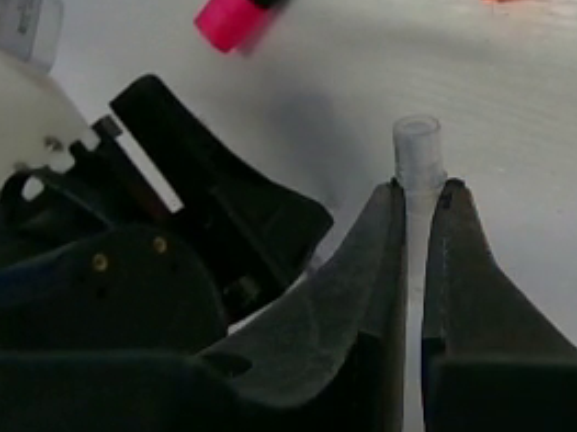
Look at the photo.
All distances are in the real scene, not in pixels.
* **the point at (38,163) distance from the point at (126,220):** 4.0 centimetres
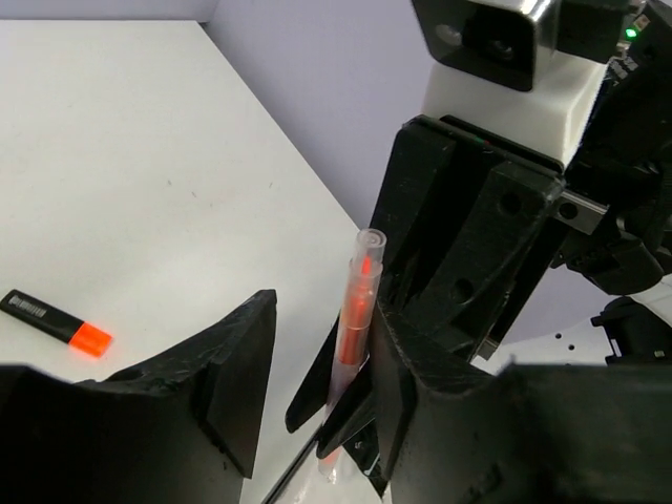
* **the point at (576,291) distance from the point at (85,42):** 87.7 centimetres
